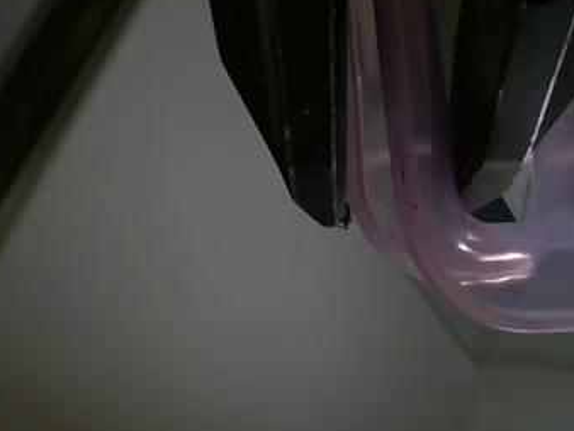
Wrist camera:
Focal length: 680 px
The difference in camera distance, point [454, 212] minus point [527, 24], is 3 centimeters.
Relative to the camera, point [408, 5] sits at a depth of 9 centimeters.
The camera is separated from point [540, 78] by 7 centimeters.
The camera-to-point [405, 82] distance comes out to 9 centimeters.
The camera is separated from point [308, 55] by 7 centimeters.
